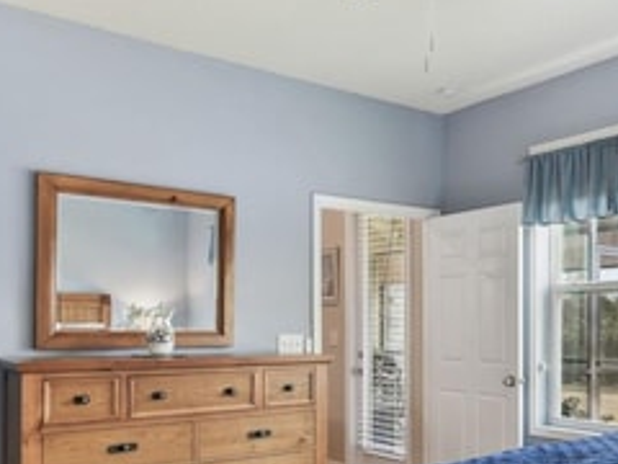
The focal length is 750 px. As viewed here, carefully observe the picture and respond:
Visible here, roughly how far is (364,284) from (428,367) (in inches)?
50.6

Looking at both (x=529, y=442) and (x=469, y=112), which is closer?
(x=529, y=442)

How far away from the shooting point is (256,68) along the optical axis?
14.8 ft

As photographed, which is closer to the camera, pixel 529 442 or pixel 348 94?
pixel 529 442

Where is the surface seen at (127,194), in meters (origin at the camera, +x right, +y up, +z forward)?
(-0.85, 0.15, 4.01)

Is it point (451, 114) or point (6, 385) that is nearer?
point (6, 385)

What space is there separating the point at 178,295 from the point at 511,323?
183 centimetres

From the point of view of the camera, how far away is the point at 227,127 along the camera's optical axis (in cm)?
438

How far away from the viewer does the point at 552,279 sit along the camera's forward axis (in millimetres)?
4296

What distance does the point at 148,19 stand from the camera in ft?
13.0

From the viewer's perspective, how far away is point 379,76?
4.54 m

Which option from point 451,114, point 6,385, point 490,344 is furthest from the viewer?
point 451,114

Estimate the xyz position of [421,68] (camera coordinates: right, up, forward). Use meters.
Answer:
(0.66, 0.91, 4.39)

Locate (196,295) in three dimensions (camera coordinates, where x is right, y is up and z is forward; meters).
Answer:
(-0.56, -0.35, 4.16)

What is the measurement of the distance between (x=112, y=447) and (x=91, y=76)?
1.80 m

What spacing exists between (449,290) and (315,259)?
0.88 m

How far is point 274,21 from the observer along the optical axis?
3.89 m

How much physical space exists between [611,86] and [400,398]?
2.80 m

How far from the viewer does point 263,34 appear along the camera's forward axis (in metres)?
4.05

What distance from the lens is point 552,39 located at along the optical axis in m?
3.87

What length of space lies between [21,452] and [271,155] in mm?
2081

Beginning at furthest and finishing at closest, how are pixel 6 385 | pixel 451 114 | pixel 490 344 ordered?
pixel 451 114 > pixel 490 344 > pixel 6 385

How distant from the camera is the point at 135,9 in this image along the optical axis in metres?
3.85
